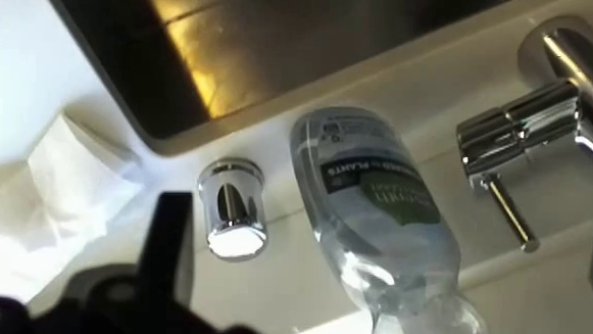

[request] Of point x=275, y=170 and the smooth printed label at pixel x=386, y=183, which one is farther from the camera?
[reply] Point x=275, y=170
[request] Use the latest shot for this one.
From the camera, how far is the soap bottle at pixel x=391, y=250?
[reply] Approximately 16.4 in
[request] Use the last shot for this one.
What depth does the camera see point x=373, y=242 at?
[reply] Approximately 16.6 in
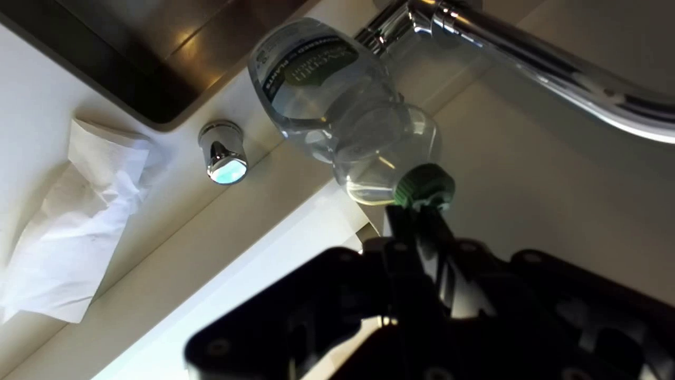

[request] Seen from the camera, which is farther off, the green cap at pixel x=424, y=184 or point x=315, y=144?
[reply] Point x=315, y=144
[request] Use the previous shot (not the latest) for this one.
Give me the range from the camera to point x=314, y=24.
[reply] Approximately 23.2 in
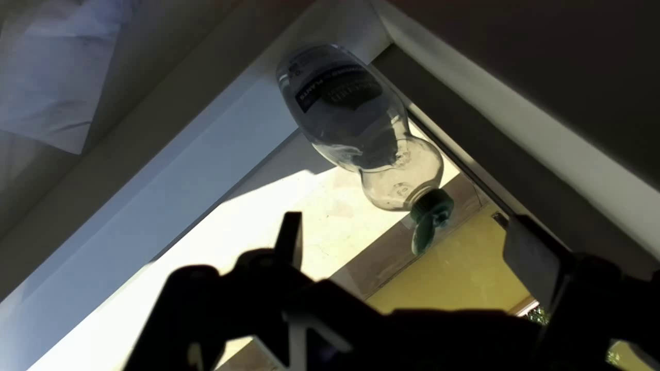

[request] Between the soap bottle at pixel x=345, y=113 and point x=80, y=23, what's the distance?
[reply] Approximately 9.6 in
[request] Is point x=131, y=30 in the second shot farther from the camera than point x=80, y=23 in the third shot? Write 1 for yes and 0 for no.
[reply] 1
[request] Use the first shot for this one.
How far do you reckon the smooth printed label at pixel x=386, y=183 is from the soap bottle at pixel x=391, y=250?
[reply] Approximately 2.1 in
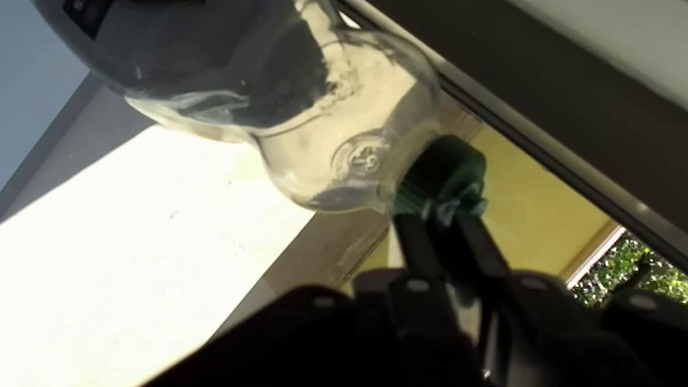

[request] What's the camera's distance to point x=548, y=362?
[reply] Approximately 4.1 in
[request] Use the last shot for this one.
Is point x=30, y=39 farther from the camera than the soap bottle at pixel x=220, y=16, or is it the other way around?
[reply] Point x=30, y=39
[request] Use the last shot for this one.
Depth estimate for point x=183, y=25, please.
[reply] Approximately 8.8 in
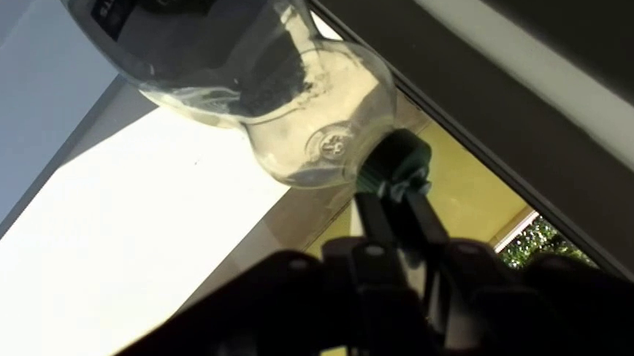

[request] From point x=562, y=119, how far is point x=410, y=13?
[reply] Approximately 3.9 in
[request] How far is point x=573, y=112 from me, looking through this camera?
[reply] Approximately 9.5 in
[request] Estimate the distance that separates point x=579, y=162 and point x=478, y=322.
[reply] Approximately 7.3 in
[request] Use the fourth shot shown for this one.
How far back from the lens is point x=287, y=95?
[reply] Approximately 8.1 in
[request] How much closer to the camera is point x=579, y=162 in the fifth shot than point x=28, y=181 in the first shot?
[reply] 8.5 in
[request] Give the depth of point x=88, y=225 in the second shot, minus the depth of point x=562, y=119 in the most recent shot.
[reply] 4.3 in
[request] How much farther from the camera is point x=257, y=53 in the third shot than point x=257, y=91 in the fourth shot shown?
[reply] 5.9 in
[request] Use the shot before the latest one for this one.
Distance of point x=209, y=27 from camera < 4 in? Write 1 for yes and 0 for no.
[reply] 0
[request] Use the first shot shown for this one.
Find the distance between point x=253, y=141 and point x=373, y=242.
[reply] Approximately 5.3 in
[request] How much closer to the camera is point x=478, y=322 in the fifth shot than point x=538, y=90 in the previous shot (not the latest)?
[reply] 6.6 in
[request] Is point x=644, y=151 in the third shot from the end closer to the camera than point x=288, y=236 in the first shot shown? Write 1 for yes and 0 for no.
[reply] 1
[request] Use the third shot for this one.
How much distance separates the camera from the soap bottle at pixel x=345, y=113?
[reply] Approximately 11.9 in
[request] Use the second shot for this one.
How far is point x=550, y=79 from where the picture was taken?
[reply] Approximately 10.0 in
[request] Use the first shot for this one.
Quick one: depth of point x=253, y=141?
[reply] Approximately 20.3 in
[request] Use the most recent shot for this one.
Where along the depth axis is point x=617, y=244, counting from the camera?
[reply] Approximately 9.8 in
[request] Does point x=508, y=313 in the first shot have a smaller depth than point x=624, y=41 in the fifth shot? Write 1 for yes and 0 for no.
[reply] 0
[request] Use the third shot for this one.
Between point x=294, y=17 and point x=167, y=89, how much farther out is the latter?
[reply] Approximately 2.6 in
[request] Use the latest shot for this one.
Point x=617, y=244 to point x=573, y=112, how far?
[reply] Approximately 2.5 in
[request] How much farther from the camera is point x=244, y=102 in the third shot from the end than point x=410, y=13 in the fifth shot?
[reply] 3.2 in
